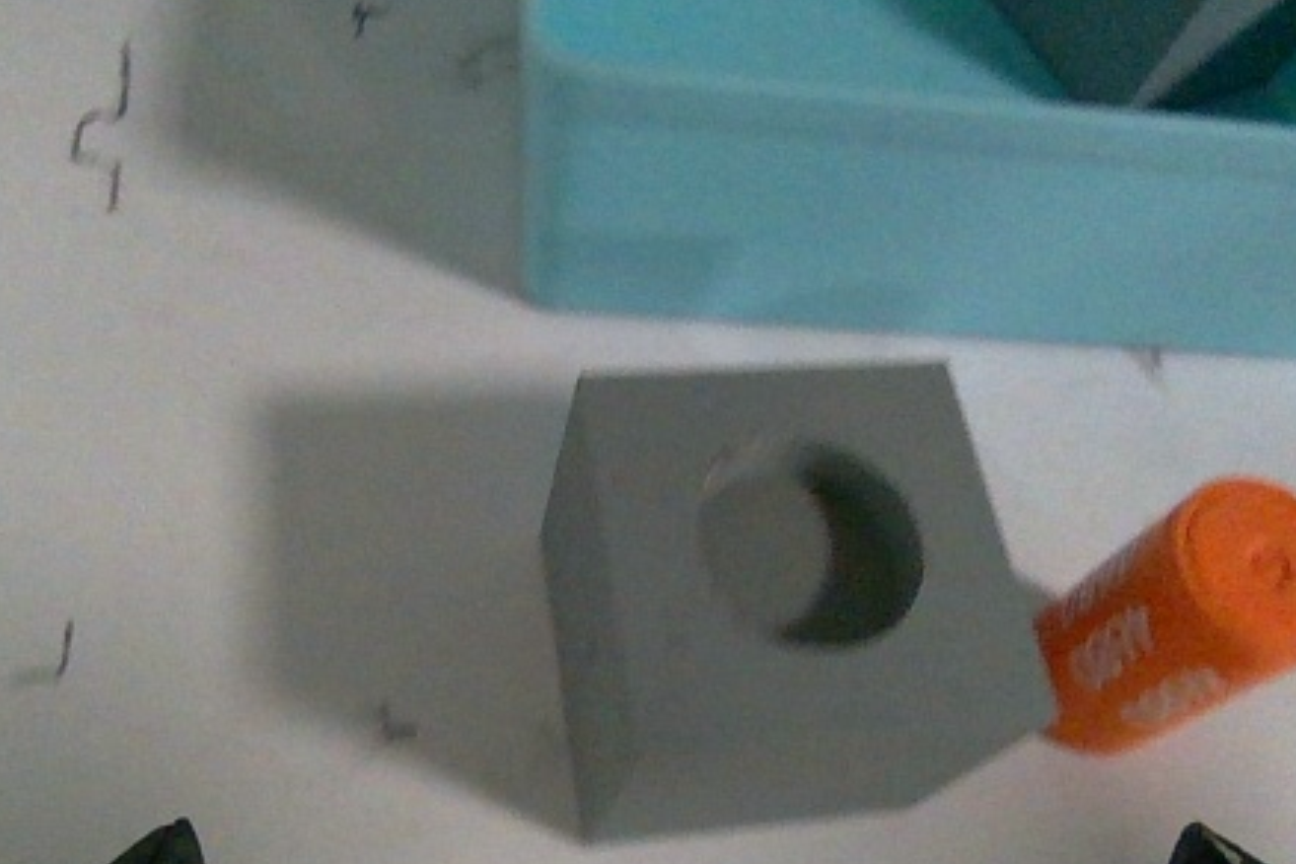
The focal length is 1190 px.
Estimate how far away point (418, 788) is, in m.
0.298
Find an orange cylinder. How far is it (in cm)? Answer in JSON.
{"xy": [1241, 587], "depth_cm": 25.8}
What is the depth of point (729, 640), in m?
0.240
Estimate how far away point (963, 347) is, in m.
0.377
